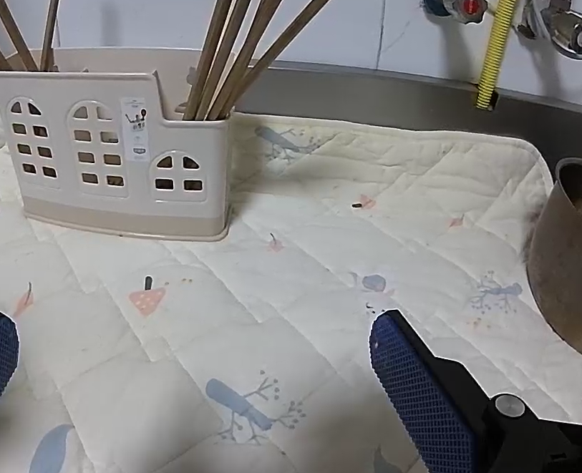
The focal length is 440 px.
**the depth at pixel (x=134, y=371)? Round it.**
The depth is 25 centimetres.

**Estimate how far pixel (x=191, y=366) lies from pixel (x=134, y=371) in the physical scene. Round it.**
It's about 4 centimetres.

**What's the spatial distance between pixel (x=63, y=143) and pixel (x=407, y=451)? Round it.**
Roughly 32 centimetres in a straight line.

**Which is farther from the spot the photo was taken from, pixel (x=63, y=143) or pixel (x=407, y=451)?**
Pixel (x=63, y=143) lies farther out.

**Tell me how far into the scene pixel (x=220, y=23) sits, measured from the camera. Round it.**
22 centimetres.

